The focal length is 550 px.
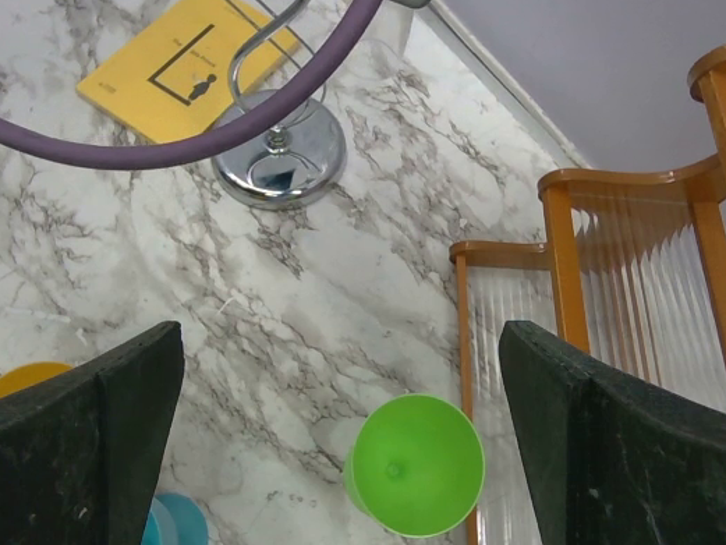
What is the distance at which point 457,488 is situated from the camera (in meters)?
0.356

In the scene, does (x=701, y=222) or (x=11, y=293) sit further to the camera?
(x=11, y=293)

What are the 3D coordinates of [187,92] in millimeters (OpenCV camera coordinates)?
(-195, -200, 607)

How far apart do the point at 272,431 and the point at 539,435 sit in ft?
1.340

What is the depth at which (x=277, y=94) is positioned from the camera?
5.85 inches

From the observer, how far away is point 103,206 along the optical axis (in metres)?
0.561

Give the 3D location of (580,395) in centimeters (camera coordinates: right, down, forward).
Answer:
(3.9, 2.2, 9.7)

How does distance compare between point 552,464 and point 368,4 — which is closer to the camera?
point 552,464

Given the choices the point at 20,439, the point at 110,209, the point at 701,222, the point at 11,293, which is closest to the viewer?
the point at 20,439

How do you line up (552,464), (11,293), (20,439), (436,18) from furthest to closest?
(436,18), (11,293), (552,464), (20,439)

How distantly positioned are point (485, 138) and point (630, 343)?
27.6 centimetres

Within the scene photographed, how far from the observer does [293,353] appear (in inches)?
20.56

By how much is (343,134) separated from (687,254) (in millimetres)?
367

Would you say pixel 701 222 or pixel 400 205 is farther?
pixel 400 205

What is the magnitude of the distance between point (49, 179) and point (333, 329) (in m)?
0.336

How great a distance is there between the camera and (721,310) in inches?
15.84

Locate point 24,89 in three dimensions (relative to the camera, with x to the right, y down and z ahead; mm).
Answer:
(-378, -204, 607)

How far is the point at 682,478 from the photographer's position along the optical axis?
66 mm

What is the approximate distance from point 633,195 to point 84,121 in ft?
1.826

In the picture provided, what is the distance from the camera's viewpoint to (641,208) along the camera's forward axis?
44.8 cm

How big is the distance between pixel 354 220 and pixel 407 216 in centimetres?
5.7

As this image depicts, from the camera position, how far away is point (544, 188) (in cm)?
42.7

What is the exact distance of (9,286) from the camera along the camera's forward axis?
52.2 centimetres
